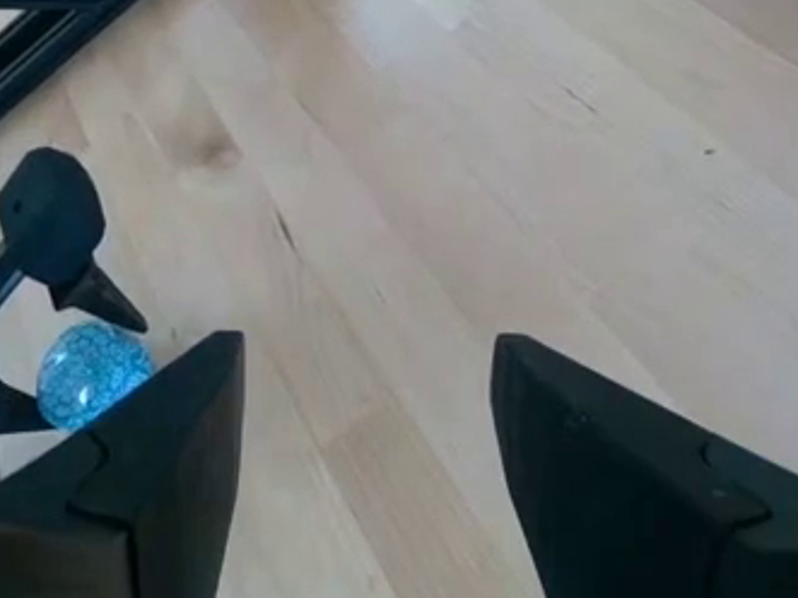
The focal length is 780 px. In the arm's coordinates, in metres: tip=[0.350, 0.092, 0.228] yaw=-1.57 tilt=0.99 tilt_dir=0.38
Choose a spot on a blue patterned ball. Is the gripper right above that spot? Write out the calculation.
Blue patterned ball: pixel (104, 358)
Where the gripper would land: (652, 567)
Offset right in the picture ≈ -0.227 m
Offset up in the picture ≈ 0.104 m
Picture right, in the arm's axes = (cos(yaw), sin(yaw)) = (cos(-1.57), sin(-1.57)) = (0.001, -1.000)
Picture up, in the arm's axes = (-sin(yaw), cos(yaw)) = (1.000, 0.001)
Move = offset right × picture right + offset up × picture up = -0.227 × (0.001, -1.000) + 0.104 × (1.000, 0.001) = (0.104, 0.227) m
New position = tip + move = (0.350, 0.092) + (0.104, 0.227) = (0.454, 0.319) m
Length of the move = √(0.104² + 0.227²) = 0.250 m
Lined up (within 0.02 m)? 0.250 ≥ 0.02, so no
